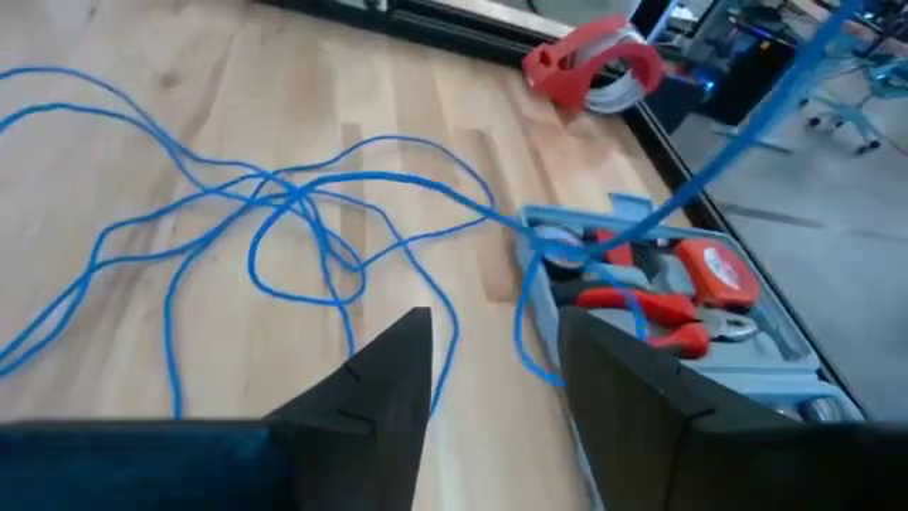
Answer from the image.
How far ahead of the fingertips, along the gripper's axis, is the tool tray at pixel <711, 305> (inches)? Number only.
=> 7.4
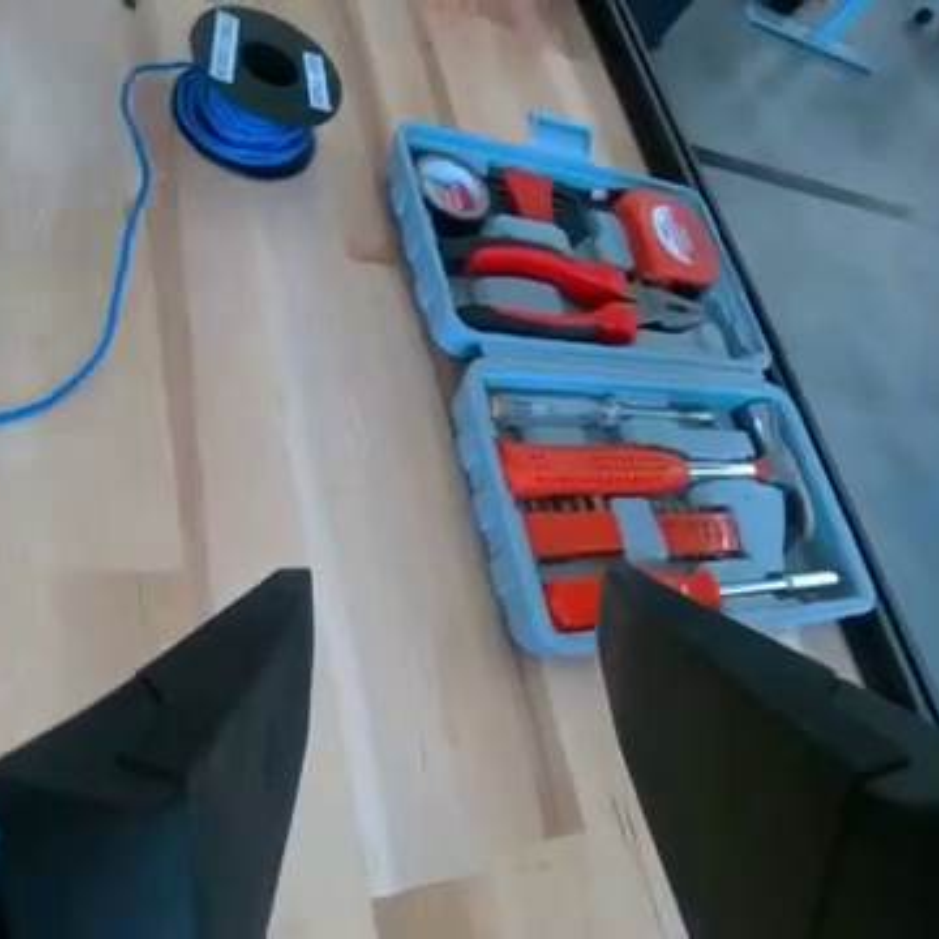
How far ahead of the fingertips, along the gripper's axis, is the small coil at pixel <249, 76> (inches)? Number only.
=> 11.0
